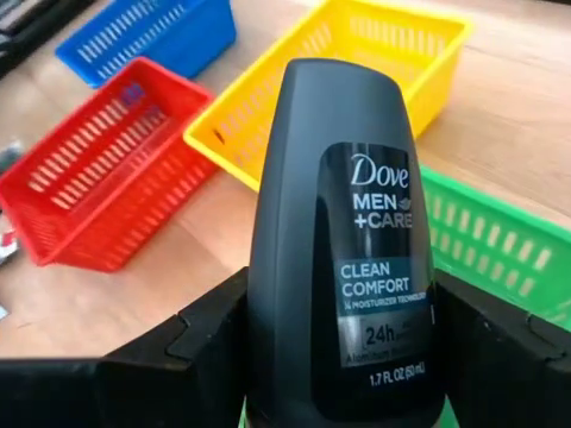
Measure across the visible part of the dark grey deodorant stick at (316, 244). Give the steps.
True size: about 3.8 cm
Endpoints: (251, 247), (428, 240)
Apparent size = sqrt((428 - 251)^2 + (247 - 240)^2) = 177 px
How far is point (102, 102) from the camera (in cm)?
31.3
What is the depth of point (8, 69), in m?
0.543
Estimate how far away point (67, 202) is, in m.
0.325
